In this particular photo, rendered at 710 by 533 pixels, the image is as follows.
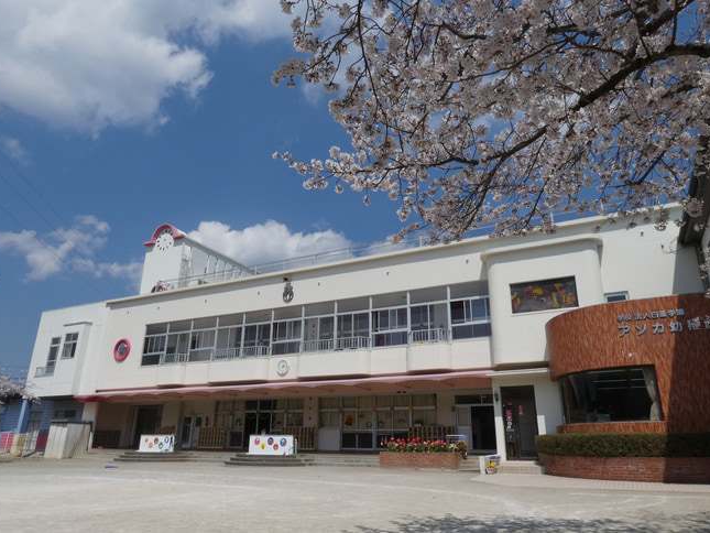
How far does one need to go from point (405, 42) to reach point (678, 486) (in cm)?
981

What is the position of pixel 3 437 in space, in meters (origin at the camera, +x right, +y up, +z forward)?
(-17.27, -8.42, 25.69)

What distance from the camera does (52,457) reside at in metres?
22.0

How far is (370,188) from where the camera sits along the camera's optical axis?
5990 mm

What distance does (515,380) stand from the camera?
15.0 metres

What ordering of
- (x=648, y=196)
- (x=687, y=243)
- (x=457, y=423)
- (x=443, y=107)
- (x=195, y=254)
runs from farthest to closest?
(x=195, y=254), (x=457, y=423), (x=687, y=243), (x=648, y=196), (x=443, y=107)

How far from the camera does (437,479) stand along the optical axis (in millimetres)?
12115

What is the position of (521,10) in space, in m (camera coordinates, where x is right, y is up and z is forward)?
(1.22, 1.88, 3.77)

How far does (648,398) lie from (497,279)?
225 inches

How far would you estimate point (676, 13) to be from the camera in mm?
3562

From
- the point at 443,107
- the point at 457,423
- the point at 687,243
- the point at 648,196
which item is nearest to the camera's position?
the point at 443,107

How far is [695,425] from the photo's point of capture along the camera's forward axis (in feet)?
34.3

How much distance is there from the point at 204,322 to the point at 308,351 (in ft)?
20.0

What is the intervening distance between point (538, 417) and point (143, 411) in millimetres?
19279

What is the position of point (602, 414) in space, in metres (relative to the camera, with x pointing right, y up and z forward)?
(5.71, -3.41, 11.82)

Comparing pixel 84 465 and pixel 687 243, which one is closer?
pixel 687 243

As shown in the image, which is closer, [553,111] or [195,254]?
[553,111]

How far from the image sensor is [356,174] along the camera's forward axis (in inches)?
228

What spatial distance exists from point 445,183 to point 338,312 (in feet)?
47.1

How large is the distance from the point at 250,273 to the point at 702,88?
21.1 meters

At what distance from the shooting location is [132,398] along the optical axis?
22891mm

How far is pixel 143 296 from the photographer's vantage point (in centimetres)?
2475
